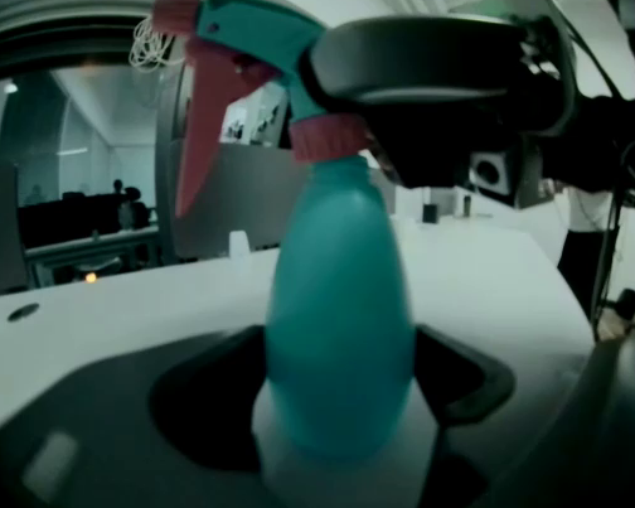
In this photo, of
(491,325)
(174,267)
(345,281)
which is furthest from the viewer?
(174,267)

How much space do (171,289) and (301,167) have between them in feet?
1.286

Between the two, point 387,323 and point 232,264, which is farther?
point 232,264

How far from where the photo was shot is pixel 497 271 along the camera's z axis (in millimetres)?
264

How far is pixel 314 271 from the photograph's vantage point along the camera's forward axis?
0.064 m

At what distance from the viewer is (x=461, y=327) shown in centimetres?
16.0

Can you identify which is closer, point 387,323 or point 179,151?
point 387,323

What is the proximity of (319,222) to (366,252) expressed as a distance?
1.9 cm

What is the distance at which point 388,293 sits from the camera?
0.208 ft

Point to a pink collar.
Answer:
(330,139)

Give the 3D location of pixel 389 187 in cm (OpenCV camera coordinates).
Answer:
(30.1, -27.8, 72.2)

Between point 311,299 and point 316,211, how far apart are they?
0.101 ft

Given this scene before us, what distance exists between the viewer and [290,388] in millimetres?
69

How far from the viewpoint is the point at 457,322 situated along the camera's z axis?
17.0 centimetres

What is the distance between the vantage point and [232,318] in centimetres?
20.7

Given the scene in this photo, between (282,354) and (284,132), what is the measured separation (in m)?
1.354

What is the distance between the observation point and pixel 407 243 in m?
0.490

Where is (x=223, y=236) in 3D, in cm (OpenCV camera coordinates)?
(-20.2, -3.5, 39.1)
